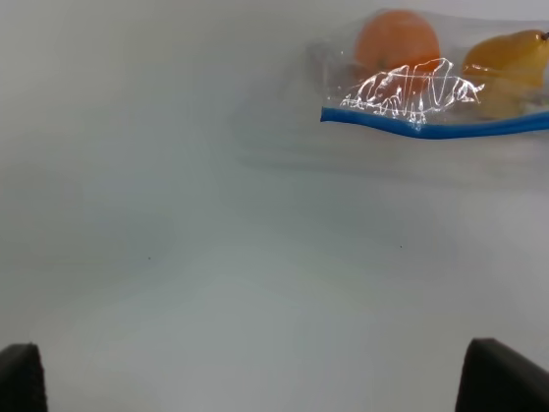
If you push the blue zipper strip @ [449, 130] sideways from its right side, as seen from the camera, does it move away from the gripper or toward the gripper?
Answer: toward the gripper
Of left or right, which half of the picture lacks the part of the bag @ [416, 74]?
Answer: left
Suppose two copies of the blue zipper strip @ [449, 130] slid sideways at the same speed in opposite directions. Which way, left or right, is the one that exits the photo last going?
Answer: left
